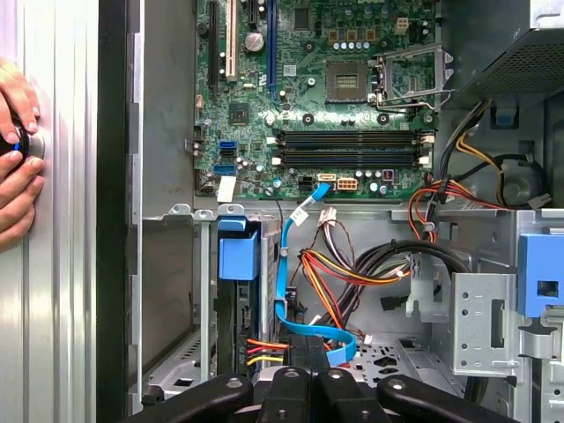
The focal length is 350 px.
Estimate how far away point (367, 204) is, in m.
0.36
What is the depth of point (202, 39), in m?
0.36
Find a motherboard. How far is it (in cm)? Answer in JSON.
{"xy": [315, 90], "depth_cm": 35.2}
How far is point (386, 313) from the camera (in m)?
0.36
